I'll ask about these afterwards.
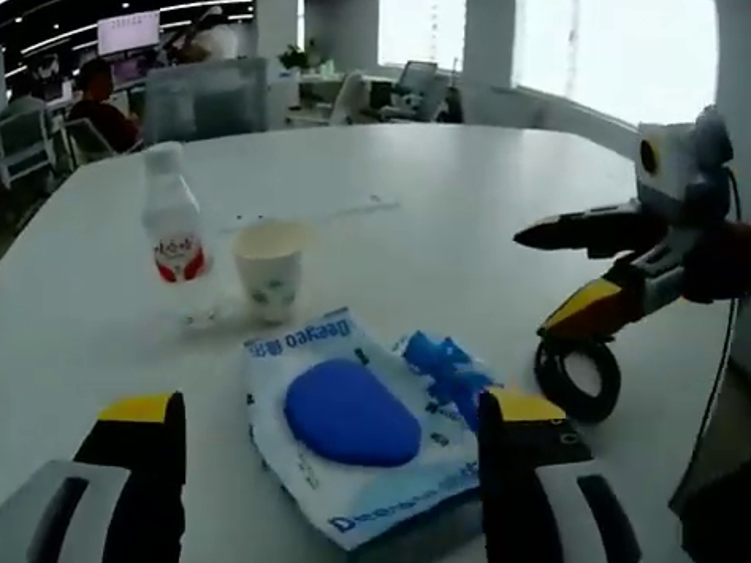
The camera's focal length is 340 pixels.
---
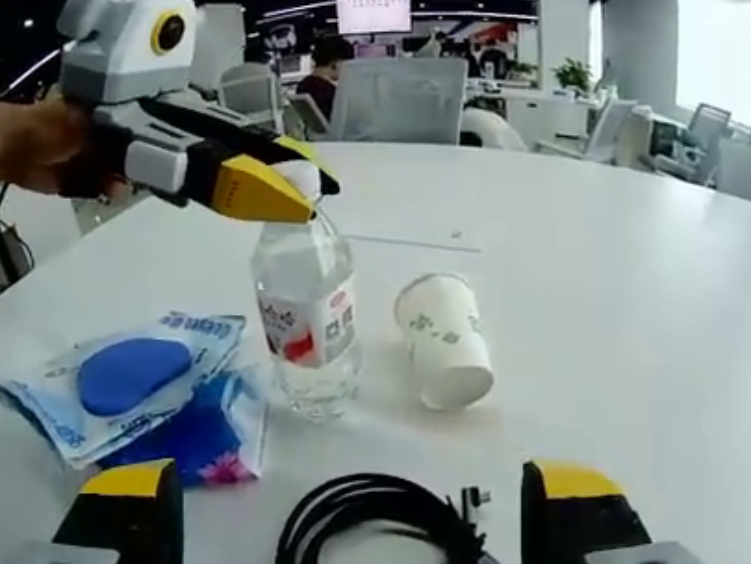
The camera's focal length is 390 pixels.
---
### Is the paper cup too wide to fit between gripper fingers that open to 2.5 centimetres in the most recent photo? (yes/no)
yes

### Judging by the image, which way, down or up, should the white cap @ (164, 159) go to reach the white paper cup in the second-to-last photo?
down

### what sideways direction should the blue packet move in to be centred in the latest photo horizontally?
right

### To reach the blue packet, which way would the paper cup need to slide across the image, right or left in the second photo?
left

